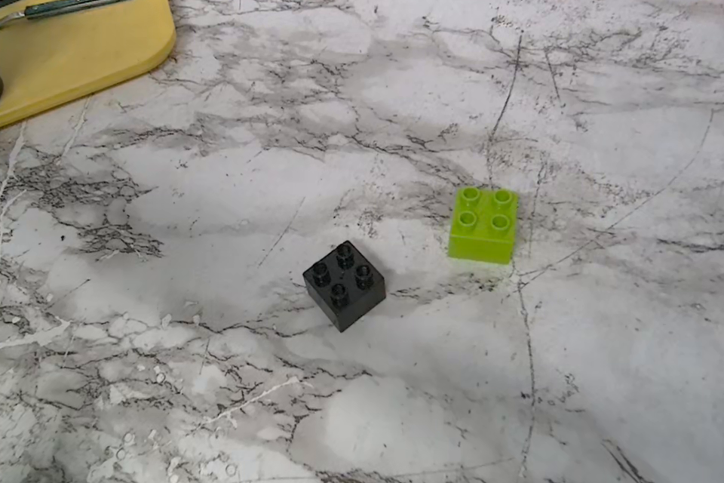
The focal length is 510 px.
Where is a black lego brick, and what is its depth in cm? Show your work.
Pixel: (343, 278)
Edges: (324, 257), (366, 311)
Span in the image = √((366 - 324)² + (311 - 257)²) = 68 px
True span ≈ 3.6 cm
Depth = focal length × true span / span in the image = 510 × 3.6 / 68 = 27.0 cm
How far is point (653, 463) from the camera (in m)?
0.214
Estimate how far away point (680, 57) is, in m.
0.326
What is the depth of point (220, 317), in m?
0.293
